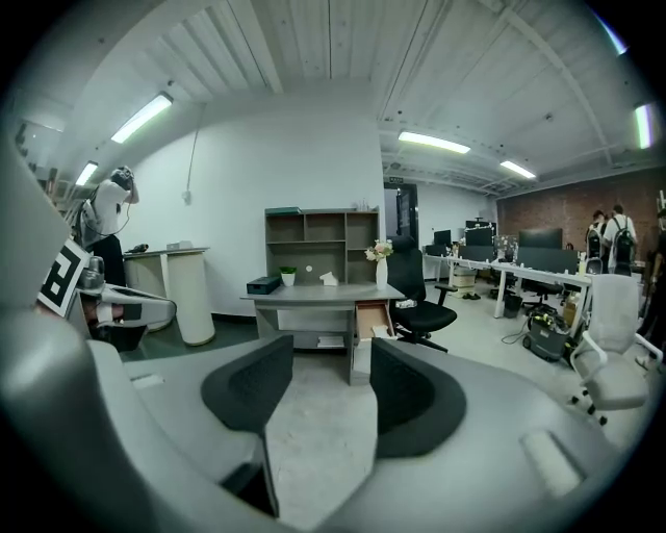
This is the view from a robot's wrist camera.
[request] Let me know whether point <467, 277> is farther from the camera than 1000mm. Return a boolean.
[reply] True
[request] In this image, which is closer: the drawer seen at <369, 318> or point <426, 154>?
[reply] The drawer seen at <369, 318>
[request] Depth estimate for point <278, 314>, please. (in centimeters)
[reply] 130.7cm
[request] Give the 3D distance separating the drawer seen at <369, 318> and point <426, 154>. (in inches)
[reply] 128.9in
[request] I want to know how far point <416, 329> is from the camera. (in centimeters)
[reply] 100.5cm
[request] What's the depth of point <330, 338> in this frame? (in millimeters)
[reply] 1162mm
